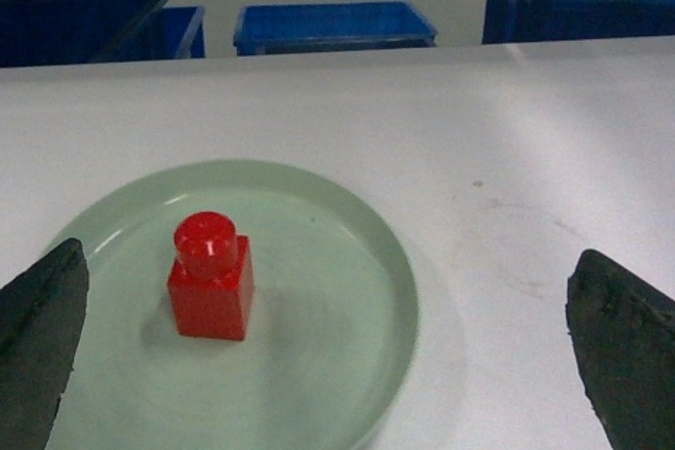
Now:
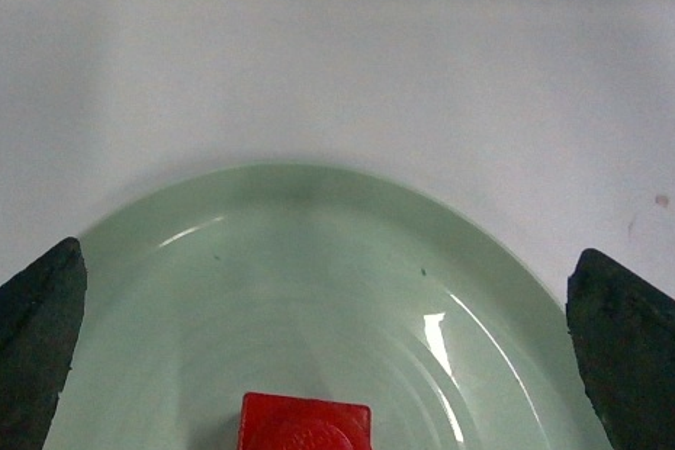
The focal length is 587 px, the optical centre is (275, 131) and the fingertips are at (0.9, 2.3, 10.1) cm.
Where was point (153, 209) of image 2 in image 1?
[149, 185]
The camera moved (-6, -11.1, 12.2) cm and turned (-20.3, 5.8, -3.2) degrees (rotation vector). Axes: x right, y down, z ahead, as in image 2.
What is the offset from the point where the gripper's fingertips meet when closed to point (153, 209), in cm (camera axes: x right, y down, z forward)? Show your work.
In image 1: (149, 185)
Lens distortion: small
With the camera's turn undone = (149, 185) rotated by (20.3, -5.8, 3.2) degrees = (82, -38)
Shift in y = -38 - 209 = -247 px
Pixels from centre = -38 - 131 = -169 px
Depth = (focal length × move down - pixels from centre × move ahead) / shift = (587 × (-11.1) - (-169) × 12.2) / (-247) = (-6515.7 - (-2061.8)) / (-247) = -4453.9 / (-247) = 18.0 cm
Right of the camera = (x - centre x) × depth / focal length = (153 - 275) × 18.0 / 587 = -3.7 cm
Down from the camera = (y - centre y) × depth / focal length = (209 - 131) × 18.0 / 587 = 2.4 cm
From the fingertips = (right, down, depth) - fingertips = (-3.7, 2.4, 18.0) - (0.9, 2.3, 10.1) = (-4.6, 0.1, 7.9) cm
If I closed now, would that point be between the fingertips? no
